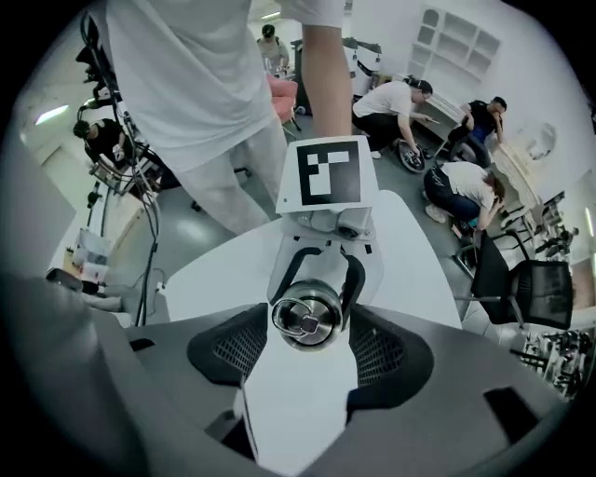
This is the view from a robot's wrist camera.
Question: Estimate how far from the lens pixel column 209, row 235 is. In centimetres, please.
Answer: It's 106.3 cm away.

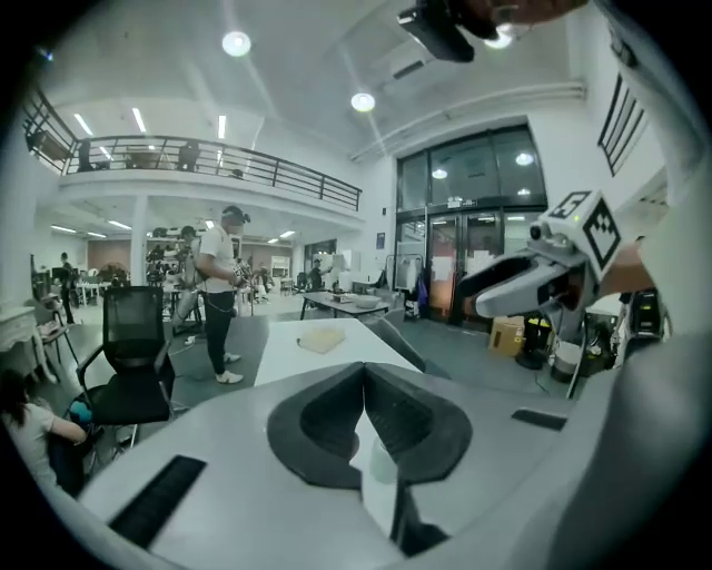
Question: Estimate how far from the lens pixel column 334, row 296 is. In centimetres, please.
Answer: It's 191.7 cm away.

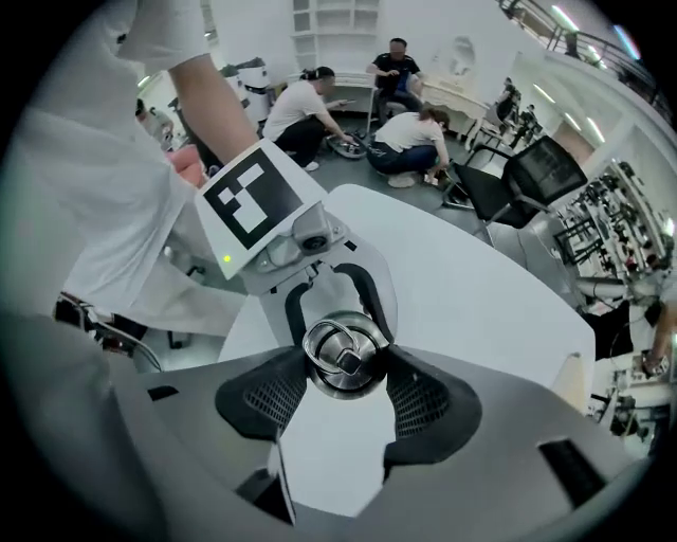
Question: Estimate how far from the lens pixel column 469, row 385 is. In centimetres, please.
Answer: It's 4.0 cm away.

